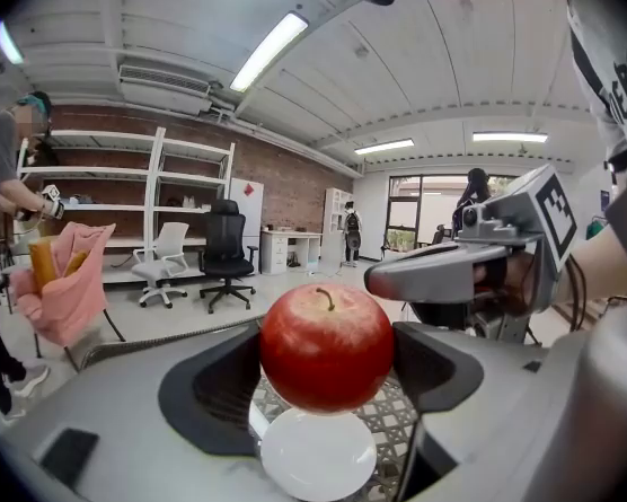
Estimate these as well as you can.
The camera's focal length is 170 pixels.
measured distance the surface at (415, 344) to the red apple @ (327, 345) (meters): 0.05
est. distance the surface at (397, 329) to the surface at (429, 201) (meters): 4.40
est. distance the surface at (324, 178) to the surface at (284, 120) (meters): 1.61
